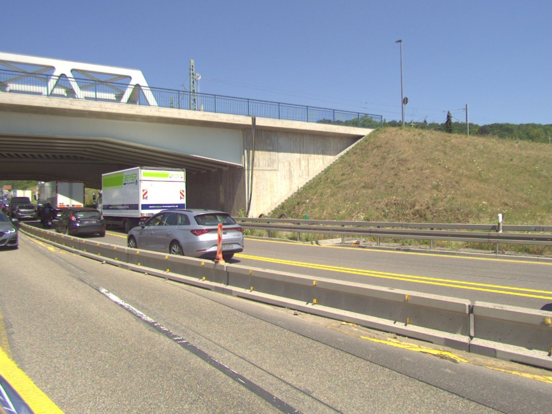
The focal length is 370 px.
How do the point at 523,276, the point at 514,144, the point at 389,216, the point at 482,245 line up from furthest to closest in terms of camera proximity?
the point at 514,144 > the point at 389,216 > the point at 482,245 > the point at 523,276

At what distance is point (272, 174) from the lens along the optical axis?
1131 inches

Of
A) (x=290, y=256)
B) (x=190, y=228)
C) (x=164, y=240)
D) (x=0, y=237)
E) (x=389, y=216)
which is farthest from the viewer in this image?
(x=389, y=216)

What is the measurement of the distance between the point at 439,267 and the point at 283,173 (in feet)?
68.2

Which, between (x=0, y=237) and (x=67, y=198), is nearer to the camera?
(x=0, y=237)

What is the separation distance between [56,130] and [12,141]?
3.31 meters

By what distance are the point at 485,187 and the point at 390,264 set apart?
1485 cm

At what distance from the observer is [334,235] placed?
14707 millimetres

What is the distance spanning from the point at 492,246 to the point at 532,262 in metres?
3.25

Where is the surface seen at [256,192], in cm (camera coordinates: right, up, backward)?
(-146, 104, -2819)

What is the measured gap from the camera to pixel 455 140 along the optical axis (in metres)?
31.6

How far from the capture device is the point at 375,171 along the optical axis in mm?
24271

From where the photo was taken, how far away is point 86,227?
58.9 ft

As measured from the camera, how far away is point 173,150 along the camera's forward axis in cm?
2634

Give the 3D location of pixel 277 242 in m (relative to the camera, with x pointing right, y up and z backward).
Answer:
(0.09, -1.50, -16.14)

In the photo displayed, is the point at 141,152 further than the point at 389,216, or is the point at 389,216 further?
the point at 141,152

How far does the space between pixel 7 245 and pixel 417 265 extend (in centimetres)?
1498

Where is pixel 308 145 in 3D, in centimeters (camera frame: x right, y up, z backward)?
(264, 487, -3009)

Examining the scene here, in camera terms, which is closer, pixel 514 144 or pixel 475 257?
pixel 475 257

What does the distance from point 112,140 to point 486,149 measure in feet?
96.4

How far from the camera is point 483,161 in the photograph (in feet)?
87.8

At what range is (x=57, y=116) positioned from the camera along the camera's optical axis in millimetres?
23127

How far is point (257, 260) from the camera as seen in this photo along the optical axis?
1081 cm
